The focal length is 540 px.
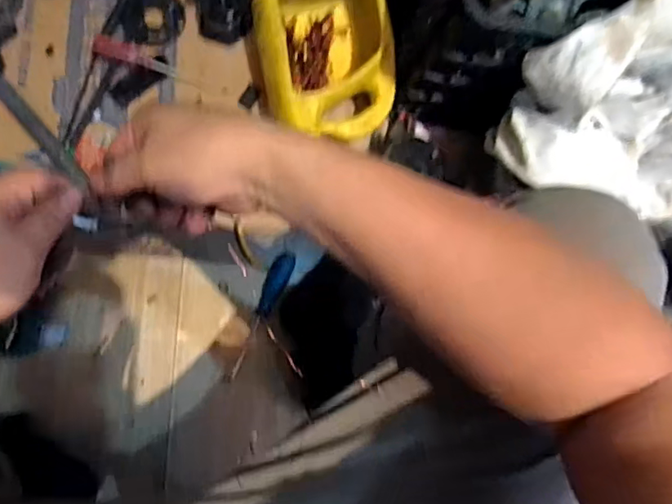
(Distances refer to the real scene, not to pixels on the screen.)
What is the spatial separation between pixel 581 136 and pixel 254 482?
0.538m

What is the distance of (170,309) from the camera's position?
29.39 inches

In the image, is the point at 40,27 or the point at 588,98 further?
the point at 40,27

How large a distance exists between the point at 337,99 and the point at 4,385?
599mm

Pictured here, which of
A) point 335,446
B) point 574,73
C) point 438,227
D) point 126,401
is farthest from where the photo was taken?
point 126,401

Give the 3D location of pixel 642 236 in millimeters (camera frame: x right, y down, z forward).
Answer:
(198, -10, 399)

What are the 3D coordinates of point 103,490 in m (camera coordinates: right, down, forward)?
(-0.304, 0.313, 0.673)

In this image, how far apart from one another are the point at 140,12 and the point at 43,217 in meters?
0.625

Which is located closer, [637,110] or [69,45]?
[637,110]

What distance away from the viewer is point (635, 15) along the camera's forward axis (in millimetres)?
660

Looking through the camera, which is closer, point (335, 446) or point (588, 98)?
point (335, 446)

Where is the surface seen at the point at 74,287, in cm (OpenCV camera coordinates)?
(-36.1, 4.9, 70.2)

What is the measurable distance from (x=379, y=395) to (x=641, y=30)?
1.642ft

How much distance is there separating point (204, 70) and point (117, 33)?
0.146 meters

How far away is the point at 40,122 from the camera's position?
0.713 m

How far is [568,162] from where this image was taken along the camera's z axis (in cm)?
67.9

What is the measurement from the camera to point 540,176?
66.8 cm

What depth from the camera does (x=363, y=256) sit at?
30.0 cm

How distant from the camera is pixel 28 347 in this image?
67.4 cm

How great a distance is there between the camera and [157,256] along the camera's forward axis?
75.1cm

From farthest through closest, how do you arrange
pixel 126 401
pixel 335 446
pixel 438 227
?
pixel 126 401, pixel 335 446, pixel 438 227

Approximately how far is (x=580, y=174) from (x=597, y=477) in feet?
1.522

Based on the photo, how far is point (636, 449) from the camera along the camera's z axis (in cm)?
29.0
